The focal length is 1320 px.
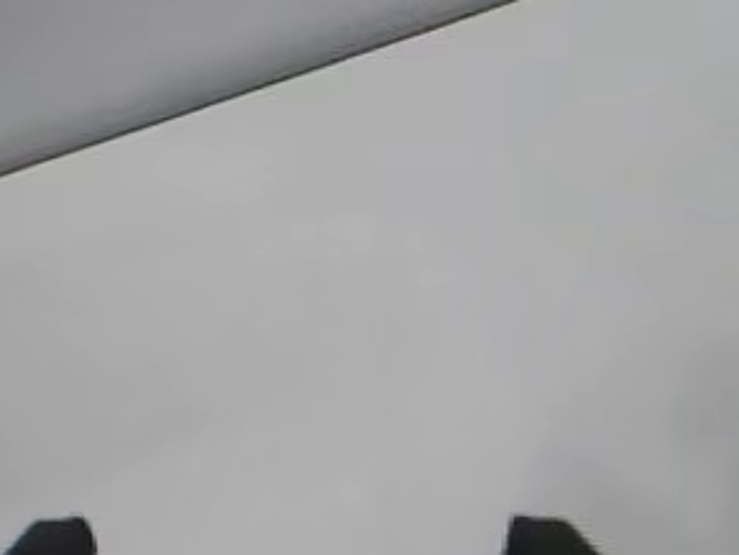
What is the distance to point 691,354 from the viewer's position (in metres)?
0.346

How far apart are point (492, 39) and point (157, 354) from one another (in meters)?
0.138

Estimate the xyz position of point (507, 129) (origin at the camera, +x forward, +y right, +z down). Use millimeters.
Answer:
(375, 38, -42)

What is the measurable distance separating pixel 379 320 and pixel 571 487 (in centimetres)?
6.4

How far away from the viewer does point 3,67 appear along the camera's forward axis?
0.349 m

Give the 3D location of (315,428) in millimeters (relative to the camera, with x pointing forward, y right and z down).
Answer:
(329, -14, 38)

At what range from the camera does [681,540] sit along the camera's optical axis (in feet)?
1.056

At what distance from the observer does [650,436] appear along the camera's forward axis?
0.334m

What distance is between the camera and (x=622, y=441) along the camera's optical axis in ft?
1.093

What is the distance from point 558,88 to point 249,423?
13.5 cm

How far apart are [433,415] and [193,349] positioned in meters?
0.064

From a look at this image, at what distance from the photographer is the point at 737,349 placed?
1.137ft

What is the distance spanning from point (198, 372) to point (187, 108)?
0.096m

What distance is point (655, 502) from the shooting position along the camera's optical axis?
32.6 centimetres

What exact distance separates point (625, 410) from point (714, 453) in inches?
0.94

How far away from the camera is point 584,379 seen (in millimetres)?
340

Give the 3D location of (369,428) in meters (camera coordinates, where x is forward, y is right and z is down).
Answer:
(0.330, 0.000, 0.038)

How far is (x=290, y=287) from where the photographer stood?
0.346 m
